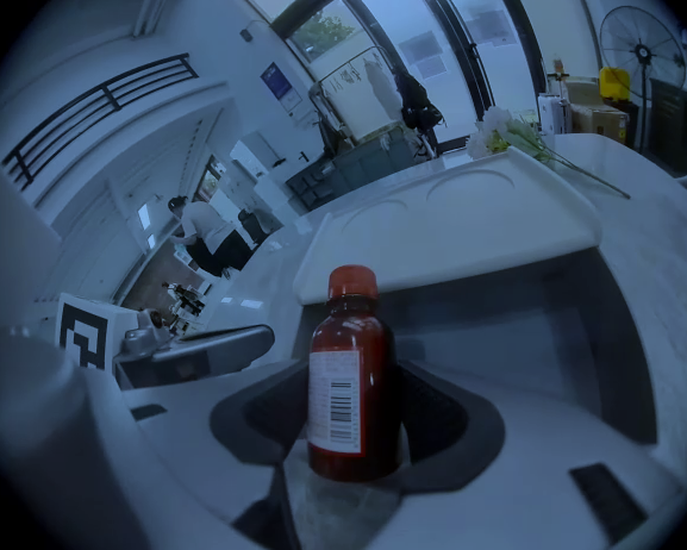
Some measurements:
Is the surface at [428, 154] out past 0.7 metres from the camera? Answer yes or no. Yes.
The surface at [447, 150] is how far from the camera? 1.84 metres.
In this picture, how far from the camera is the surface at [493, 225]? 0.10 metres.
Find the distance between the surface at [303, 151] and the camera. 2.25 metres.
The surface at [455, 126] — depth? 1.56 metres.
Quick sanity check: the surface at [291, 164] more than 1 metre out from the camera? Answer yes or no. Yes.
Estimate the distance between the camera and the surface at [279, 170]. 2.37 metres.
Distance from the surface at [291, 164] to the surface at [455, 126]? 2.36 metres.
